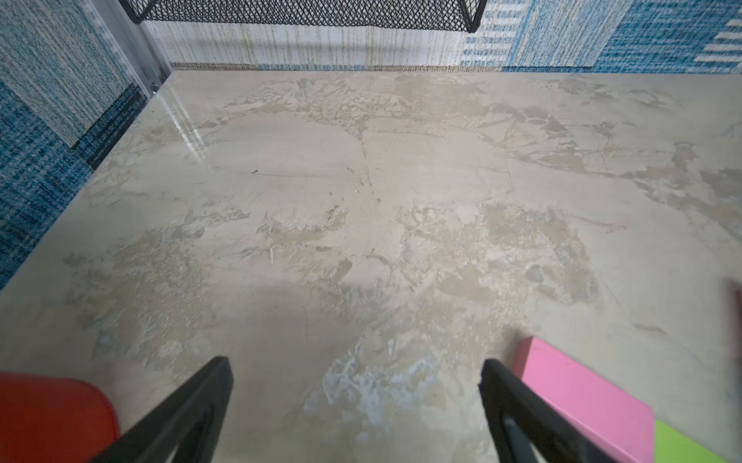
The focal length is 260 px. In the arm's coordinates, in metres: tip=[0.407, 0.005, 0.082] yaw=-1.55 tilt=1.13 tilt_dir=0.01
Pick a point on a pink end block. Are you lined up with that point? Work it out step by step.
Pink end block: at (581, 396)
Going straight down, the gripper lands at: (360, 393)
Gap right in the image ≈ 0.110 m
Gap up in the image ≈ -0.003 m
Image right, in the arm's axes = (cos(yaw), sin(yaw)) = (cos(-1.55), sin(-1.55)) = (0.021, -1.000)
Image up, in the arm's axes = (-sin(yaw), cos(yaw)) = (1.000, 0.021)
Move = gap right · image right + gap up · image up = 0.110 · (0.021, -1.000) + (-0.003) · (1.000, 0.021) = (-0.001, -0.110) m
Goal = tip + move = (0.407, 0.005) + (-0.001, -0.110) = (0.406, -0.105) m
Length of the move = √((-0.001)² + (-0.110)²) = 0.110 m
Lined up (within 0.02 m)? 0.110 ≥ 0.02, so no
